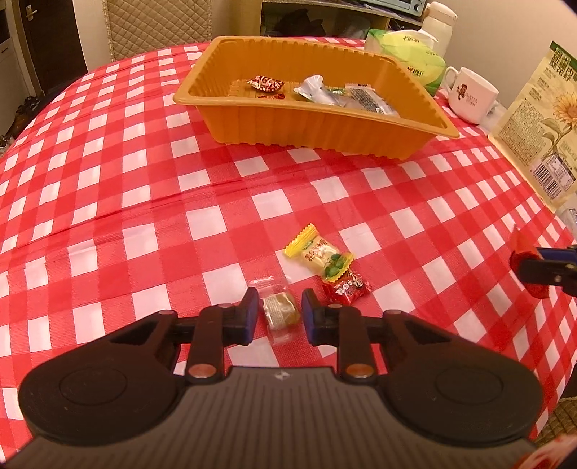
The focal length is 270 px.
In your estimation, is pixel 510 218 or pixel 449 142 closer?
pixel 510 218

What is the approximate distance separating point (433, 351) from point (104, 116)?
1.328ft

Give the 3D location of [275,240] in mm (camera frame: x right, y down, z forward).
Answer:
(-4, 9, 203)

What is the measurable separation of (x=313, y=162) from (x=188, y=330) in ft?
0.67

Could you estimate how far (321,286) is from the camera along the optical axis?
0.609 feet

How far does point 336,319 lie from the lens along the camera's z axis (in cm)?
9.6

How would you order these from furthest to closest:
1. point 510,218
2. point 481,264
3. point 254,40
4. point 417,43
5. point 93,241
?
point 417,43, point 254,40, point 510,218, point 481,264, point 93,241

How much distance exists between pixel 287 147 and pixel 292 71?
165 millimetres

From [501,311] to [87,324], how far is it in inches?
13.67

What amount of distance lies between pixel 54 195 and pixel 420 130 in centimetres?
37.8

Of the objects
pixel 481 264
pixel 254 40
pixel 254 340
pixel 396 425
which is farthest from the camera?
pixel 254 40

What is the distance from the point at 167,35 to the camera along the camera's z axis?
2.570 feet

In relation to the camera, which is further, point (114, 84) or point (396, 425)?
point (114, 84)

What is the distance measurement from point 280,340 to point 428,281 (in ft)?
0.42

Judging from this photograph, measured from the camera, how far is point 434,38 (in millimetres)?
334

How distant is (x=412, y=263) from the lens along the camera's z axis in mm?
202

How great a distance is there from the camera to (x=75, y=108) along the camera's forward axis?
300 millimetres

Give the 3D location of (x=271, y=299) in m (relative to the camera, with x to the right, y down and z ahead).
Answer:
(-0.006, 0.045, 0.167)

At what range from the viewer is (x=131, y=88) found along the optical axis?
327 mm

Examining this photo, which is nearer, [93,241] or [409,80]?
[93,241]

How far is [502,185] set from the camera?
28.5 centimetres

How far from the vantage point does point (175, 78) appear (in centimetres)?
34.9

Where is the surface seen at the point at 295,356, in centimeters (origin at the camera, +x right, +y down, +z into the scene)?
(0.9, 8.2, 15.8)
